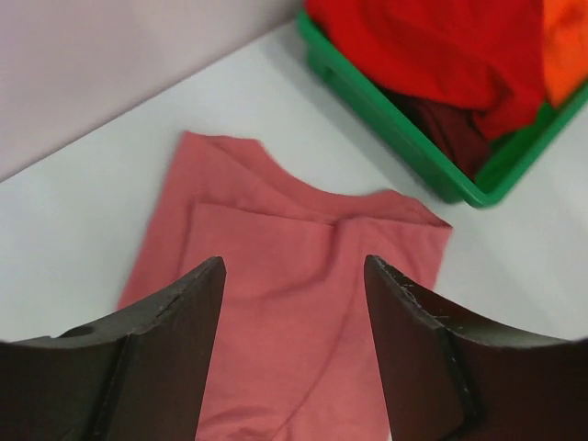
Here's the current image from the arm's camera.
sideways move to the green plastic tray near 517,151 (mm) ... right by 210
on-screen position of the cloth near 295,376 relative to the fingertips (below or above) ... below
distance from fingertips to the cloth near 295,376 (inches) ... 8
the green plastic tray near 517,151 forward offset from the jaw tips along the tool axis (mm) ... 172
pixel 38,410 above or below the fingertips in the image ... below
